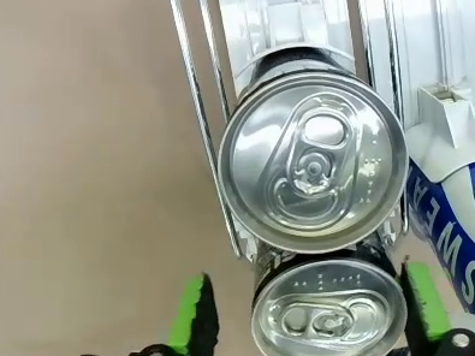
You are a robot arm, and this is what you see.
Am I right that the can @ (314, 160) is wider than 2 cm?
Yes

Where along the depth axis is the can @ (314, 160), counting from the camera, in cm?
11.4 cm

